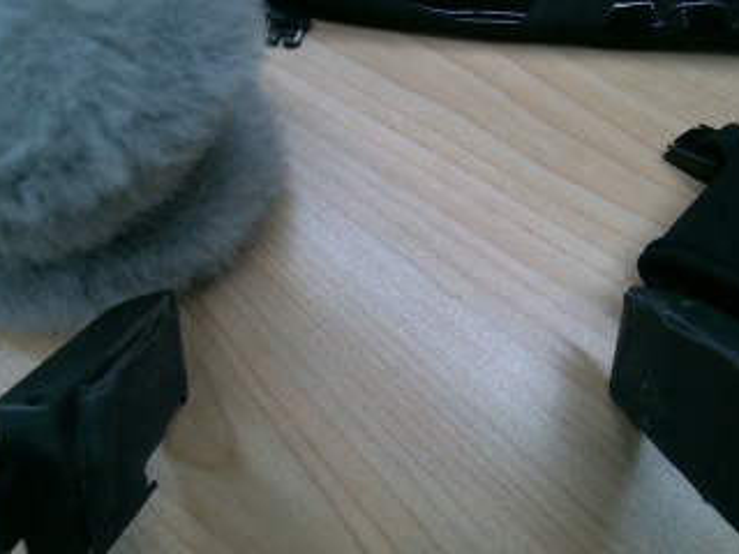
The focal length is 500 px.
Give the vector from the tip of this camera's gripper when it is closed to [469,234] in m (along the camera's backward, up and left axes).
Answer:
(-0.005, 0.016, -0.018)

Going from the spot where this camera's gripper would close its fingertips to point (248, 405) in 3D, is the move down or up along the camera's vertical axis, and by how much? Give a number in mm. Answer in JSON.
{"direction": "down", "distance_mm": 19}

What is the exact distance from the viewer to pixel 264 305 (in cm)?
10.8

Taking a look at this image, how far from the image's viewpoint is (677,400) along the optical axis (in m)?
0.075

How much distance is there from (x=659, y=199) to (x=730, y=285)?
1.51 inches

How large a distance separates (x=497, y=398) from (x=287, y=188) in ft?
0.225

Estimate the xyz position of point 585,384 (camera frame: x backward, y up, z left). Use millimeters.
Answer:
(-102, -22, -43)

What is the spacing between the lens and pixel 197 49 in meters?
0.081

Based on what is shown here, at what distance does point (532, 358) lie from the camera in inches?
4.11

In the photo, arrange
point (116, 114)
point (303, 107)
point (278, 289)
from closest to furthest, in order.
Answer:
point (116, 114), point (278, 289), point (303, 107)

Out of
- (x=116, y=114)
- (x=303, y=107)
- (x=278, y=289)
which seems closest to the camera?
(x=116, y=114)

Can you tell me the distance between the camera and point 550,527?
90 mm

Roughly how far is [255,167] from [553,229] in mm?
71

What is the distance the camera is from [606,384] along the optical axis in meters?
0.102

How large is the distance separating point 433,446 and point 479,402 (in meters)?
0.013

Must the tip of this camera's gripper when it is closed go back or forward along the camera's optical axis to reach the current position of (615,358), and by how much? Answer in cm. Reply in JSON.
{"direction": "back", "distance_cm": 2.5}

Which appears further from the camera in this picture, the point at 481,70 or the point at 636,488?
the point at 481,70

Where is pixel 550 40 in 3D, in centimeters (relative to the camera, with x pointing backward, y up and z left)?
(-14.9, 7.0, -5.3)

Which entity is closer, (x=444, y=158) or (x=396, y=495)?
(x=396, y=495)

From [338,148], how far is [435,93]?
33 millimetres

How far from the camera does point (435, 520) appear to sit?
0.090 meters

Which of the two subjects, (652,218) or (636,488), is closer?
(636,488)

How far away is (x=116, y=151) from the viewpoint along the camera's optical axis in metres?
0.078

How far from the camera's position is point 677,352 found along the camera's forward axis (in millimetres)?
74

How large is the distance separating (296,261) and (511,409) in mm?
55

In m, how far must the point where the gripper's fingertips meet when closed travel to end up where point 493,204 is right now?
0.036

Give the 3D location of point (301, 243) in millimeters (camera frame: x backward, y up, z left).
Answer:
(-116, 8, 16)
